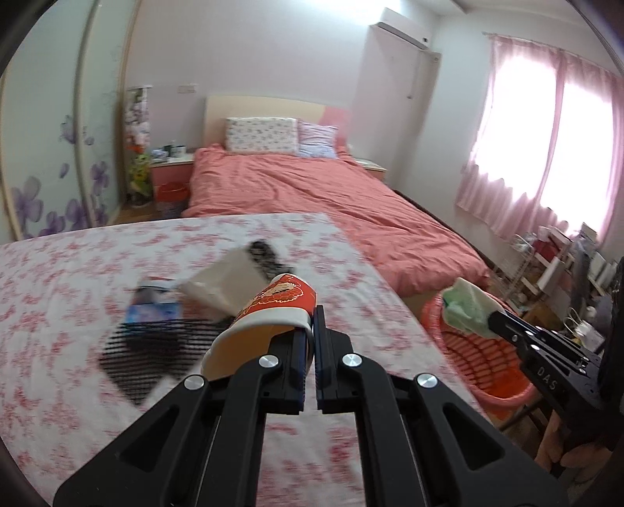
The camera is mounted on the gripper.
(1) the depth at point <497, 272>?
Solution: ~6.5 feet
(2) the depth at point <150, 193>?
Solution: ~6.2 feet
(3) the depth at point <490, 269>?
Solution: ~6.8 feet
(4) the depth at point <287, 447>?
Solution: ~0.5 feet
